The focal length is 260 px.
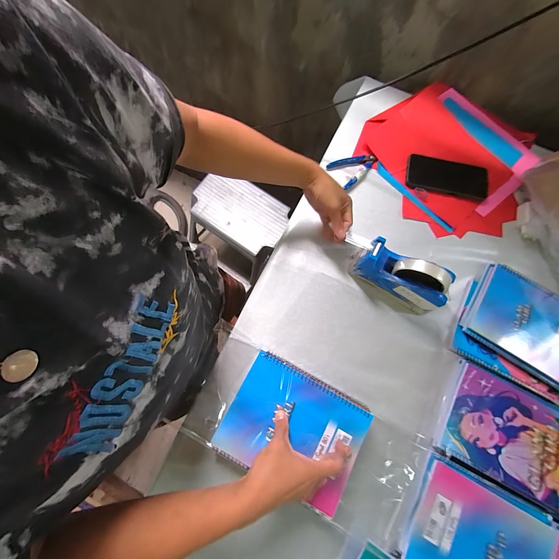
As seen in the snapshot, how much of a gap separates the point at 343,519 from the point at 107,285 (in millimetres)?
475

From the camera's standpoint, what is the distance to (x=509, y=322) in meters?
0.468

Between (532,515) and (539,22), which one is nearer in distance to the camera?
(532,515)

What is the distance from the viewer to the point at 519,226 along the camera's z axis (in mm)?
524

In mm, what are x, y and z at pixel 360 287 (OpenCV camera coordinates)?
(156, 16, 491)

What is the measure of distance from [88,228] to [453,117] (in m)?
0.762

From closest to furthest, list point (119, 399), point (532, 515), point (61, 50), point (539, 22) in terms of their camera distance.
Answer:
point (61, 50), point (119, 399), point (532, 515), point (539, 22)

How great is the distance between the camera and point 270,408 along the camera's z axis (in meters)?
0.384

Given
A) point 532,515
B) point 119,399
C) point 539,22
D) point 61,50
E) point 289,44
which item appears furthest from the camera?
point 289,44

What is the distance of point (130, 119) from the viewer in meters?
0.203

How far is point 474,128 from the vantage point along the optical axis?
0.591 m

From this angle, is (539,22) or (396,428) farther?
(539,22)

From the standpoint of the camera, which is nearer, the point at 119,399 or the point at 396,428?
the point at 119,399

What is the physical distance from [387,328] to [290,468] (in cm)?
28.8

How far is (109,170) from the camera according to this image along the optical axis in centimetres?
17.1

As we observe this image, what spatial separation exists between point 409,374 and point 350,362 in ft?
0.359

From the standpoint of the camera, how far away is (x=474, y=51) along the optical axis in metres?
0.560

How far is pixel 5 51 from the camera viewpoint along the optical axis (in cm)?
12.0

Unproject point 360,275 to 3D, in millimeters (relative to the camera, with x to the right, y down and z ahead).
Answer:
(154, -8, 485)

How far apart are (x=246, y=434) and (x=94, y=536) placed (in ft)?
0.601

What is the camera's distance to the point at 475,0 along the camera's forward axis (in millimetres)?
511

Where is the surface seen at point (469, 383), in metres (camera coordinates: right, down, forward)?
(0.326, 0.178, 0.438)

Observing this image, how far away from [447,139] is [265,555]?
85.9 centimetres
